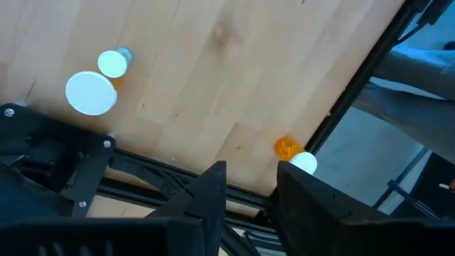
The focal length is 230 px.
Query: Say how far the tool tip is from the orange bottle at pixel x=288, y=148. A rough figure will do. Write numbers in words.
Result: twenty-eight centimetres
